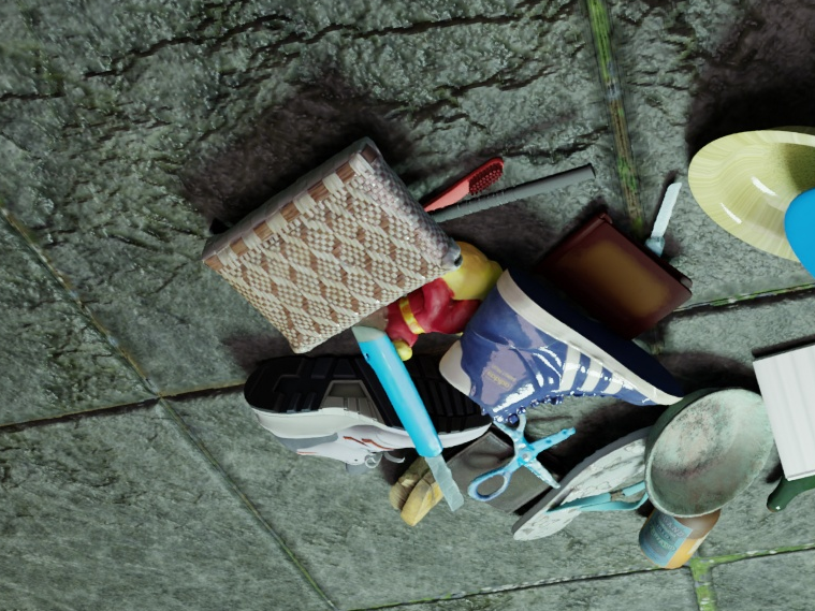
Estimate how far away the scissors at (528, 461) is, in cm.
104.7
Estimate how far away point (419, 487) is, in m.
1.03
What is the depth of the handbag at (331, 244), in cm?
78.6
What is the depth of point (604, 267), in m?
0.85
